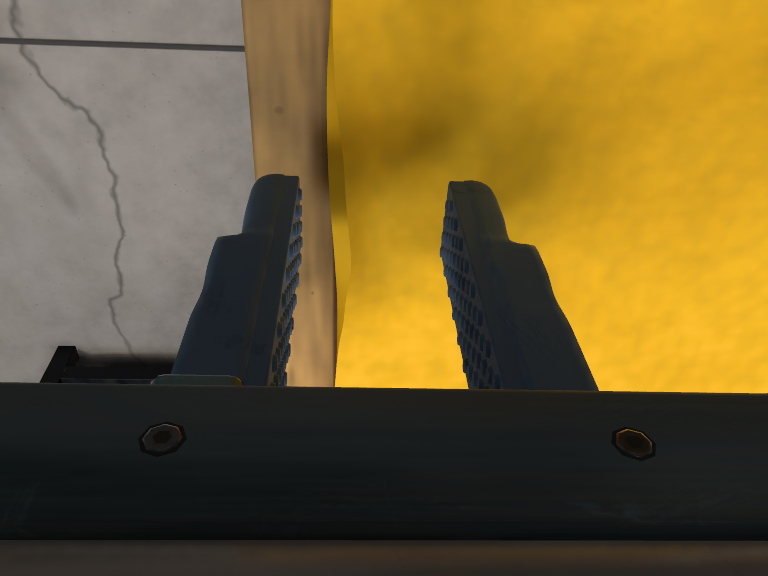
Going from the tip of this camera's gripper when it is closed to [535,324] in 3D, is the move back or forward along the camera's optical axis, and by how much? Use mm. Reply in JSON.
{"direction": "back", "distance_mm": 52}

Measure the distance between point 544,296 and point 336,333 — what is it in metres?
0.103

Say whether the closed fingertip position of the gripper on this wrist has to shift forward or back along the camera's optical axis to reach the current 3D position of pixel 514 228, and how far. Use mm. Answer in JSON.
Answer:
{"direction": "forward", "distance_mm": 22}

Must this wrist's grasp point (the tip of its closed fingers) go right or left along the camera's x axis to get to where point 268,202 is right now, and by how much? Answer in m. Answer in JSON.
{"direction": "left", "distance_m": 0.022}

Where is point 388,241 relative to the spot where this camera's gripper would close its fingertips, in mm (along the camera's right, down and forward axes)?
(4, 5, 21)

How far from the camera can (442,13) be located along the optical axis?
14.8cm

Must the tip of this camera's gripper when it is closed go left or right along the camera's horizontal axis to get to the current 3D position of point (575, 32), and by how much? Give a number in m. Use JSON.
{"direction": "right", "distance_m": 0.046}

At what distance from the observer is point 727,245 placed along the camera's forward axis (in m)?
0.191

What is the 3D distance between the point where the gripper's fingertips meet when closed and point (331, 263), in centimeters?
3.7

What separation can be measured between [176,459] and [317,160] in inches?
4.67

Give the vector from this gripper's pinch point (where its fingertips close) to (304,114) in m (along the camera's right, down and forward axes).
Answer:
(-0.017, -0.025, 0.005)

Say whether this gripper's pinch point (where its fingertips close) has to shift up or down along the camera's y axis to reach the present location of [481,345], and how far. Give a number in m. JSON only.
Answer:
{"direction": "down", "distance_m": 0.027}

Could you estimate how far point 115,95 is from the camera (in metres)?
0.899

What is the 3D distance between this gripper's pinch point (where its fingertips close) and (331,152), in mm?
18

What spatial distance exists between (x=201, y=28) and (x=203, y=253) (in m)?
0.347

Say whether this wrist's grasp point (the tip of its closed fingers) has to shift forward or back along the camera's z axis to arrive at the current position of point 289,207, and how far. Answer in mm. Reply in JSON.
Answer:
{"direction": "back", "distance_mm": 21}

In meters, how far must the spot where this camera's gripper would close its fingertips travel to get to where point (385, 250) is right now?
0.024

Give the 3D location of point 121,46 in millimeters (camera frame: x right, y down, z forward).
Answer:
(-335, -308, 860)

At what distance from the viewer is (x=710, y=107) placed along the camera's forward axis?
6.42 inches

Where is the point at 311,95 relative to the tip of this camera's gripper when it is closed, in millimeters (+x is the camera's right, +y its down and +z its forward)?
(-15, -29, 2)
